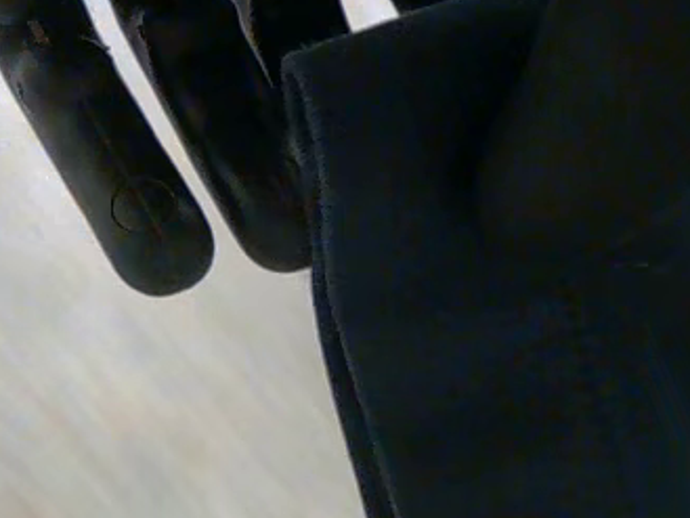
* **the spot at x=131, y=487 depth estimate:** 21.2 inches
* **3D dist the spot at x=128, y=347 to the spot at x=349, y=491:** 7.1 inches
* **dist the spot at x=277, y=389 to the spot at x=63, y=296:** 6.3 inches
* **range to the spot at x=196, y=506:** 21.3 inches
